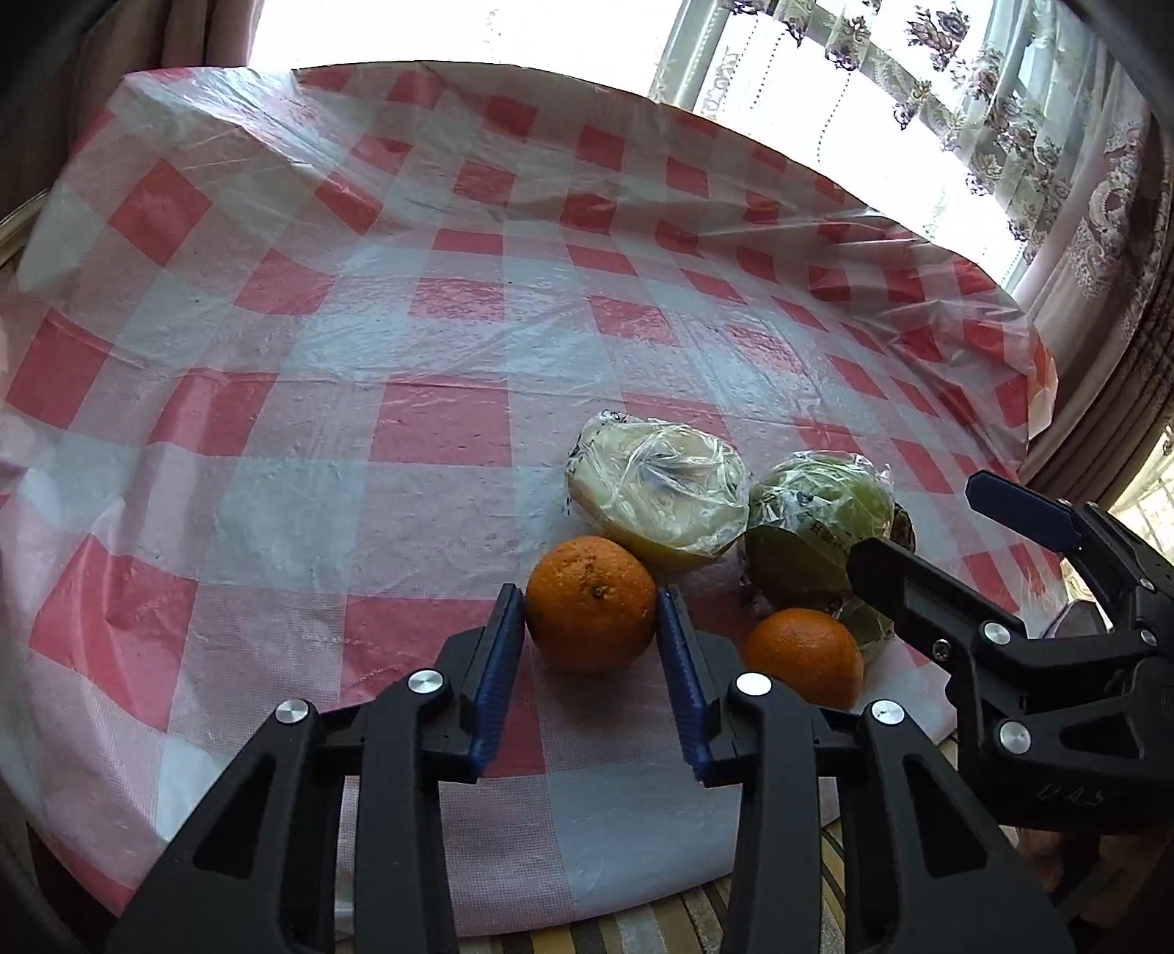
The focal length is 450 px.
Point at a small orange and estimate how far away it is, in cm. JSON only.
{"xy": [588, 594], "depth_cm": 11.0}
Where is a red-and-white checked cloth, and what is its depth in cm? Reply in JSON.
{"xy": [320, 326], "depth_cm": 20.4}
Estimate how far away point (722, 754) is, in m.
0.062
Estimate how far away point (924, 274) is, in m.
0.432
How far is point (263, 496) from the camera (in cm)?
13.4
